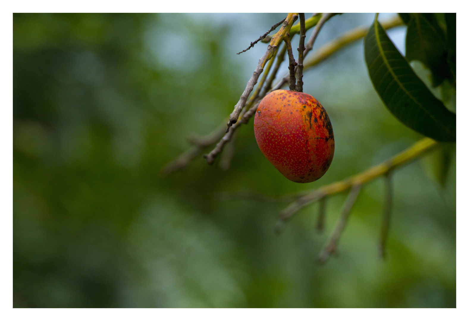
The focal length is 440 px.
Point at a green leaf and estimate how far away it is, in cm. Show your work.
Position in the image: (405, 88)
Edge pixels: (365, 38), (445, 141)
Size in pixels = sqrt((445 - 365)^2 + (141 - 38)^2) = 130 px
True size ≈ 13.2 cm
Distance from the camera = focal length * true size / size in pixels = 440 * 13.2 / 130 = 44.7 cm
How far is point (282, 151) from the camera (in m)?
0.333
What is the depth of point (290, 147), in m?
0.332
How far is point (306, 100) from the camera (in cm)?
33.6
